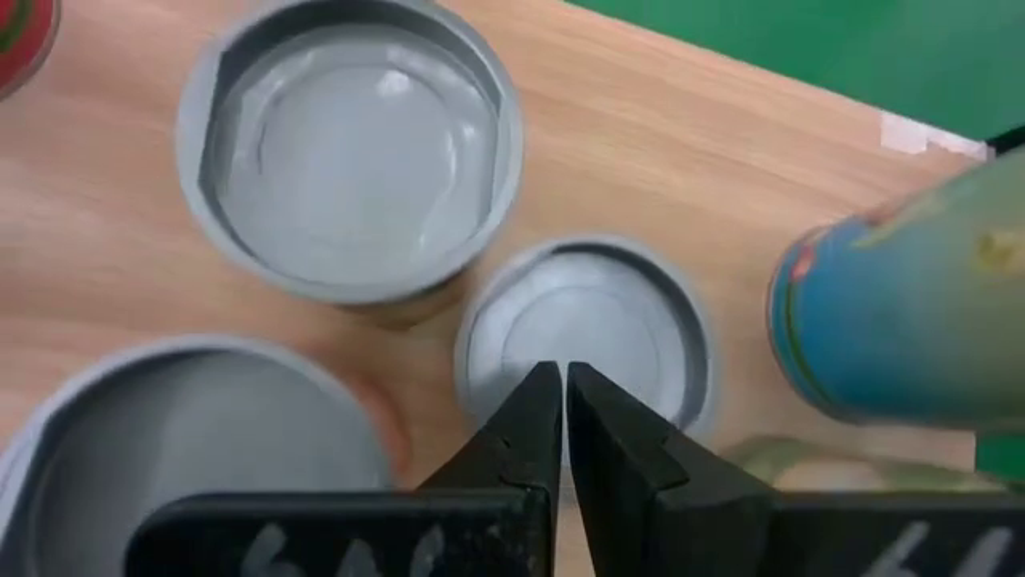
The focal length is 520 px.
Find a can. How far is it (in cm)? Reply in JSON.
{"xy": [899, 286], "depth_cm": 11.6}
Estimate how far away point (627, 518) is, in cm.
6.6
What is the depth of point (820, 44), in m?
0.233
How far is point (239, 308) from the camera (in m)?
0.141
